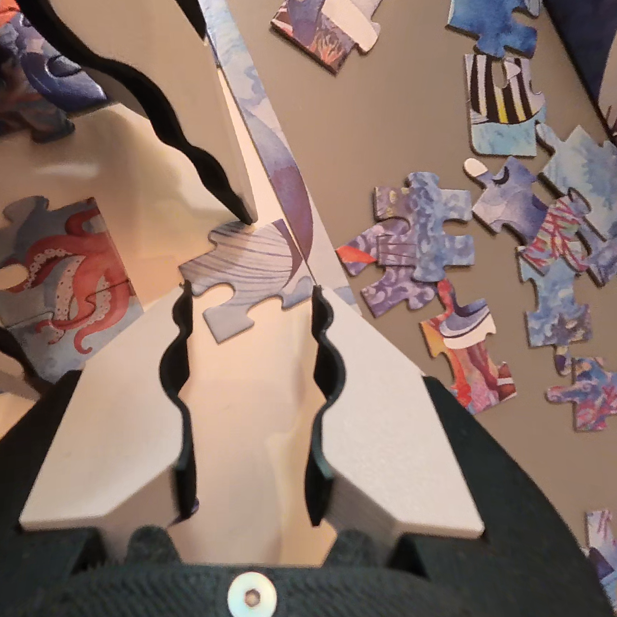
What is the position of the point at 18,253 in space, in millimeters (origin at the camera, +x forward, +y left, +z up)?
(133, 107, 20)

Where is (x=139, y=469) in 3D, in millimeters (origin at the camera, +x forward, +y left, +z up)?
(65, 30, -28)

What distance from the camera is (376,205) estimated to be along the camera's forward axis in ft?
0.59

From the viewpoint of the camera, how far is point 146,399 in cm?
7.9

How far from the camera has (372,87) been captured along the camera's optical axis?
0.19 m

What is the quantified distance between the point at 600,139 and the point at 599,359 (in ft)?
0.36

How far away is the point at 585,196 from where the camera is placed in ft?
0.70

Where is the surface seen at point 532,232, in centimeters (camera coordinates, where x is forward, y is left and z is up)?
(20.3, -10.1, 3.4)

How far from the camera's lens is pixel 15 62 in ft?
0.45

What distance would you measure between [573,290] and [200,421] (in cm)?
18.4

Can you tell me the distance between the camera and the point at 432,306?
18.7cm

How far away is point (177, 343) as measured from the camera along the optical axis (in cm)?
9.8

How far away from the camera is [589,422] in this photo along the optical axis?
207 millimetres

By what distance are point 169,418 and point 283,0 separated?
0.18m

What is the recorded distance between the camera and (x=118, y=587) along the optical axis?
0.05 m

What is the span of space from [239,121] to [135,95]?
6.0 cm
